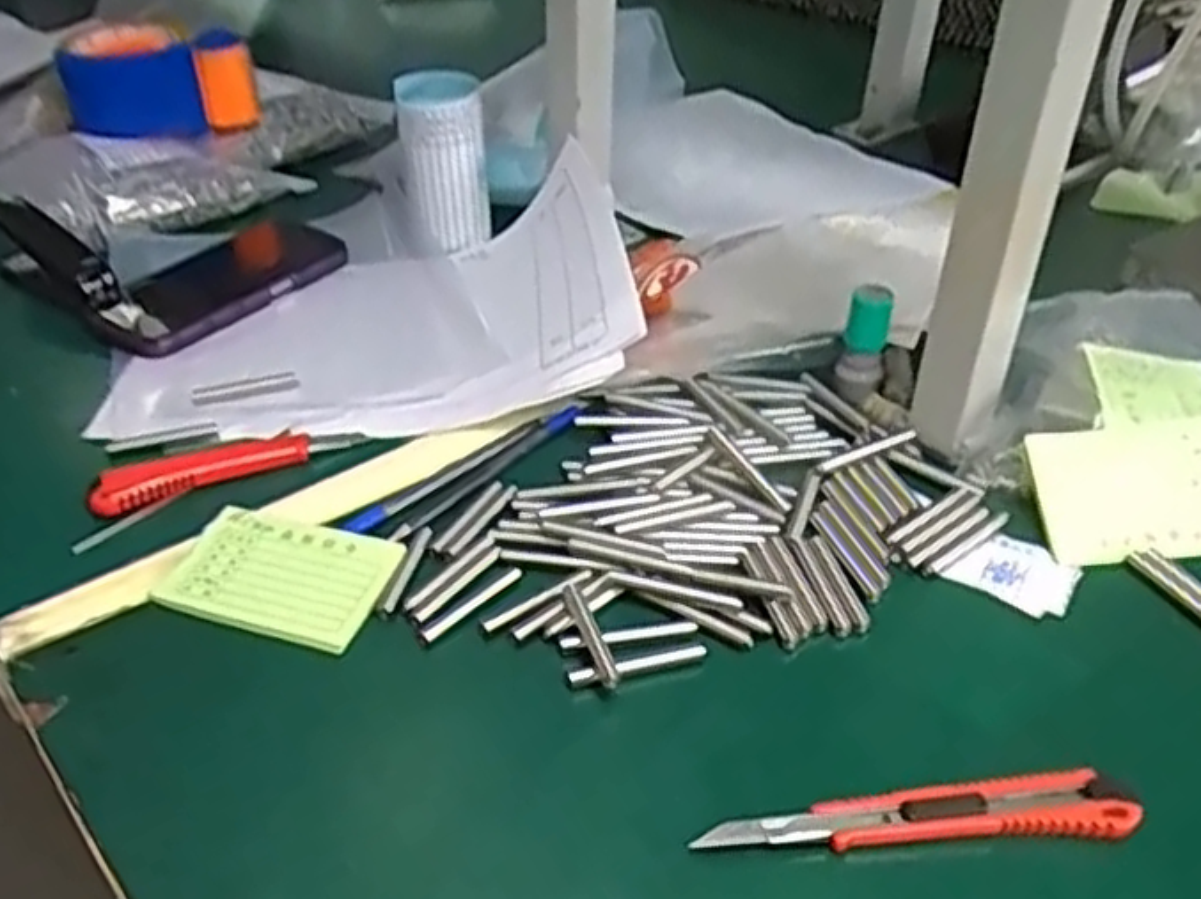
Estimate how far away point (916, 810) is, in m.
0.39
